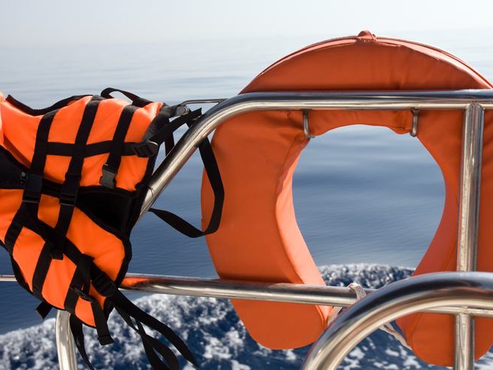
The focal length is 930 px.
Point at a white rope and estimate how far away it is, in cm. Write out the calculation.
Location: (382, 327)
Edge pixels: (335, 307), (410, 346)
Span in pixels = sqrt((410 - 335)^2 + (346 - 307)^2) = 85 px
Actual span: about 14.5 cm
Distance = focal length * actual span / span in pixels = 930 * 14.5 / 85 = 158.6 cm
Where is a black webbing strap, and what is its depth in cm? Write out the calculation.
Location: (33, 205)
Edge pixels: (29, 290), (45, 113)
Span in pixels = sqrt((45 - 29)^2 + (290 - 113)^2) = 178 px
Actual span: about 31.2 cm
Distance = focal length * actual span / span in pixels = 930 * 31.2 / 178 = 163.0 cm
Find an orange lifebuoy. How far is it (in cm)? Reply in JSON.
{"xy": [276, 160], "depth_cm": 168.5}
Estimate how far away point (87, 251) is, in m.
1.636
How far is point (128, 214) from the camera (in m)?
1.636
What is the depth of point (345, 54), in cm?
160.9
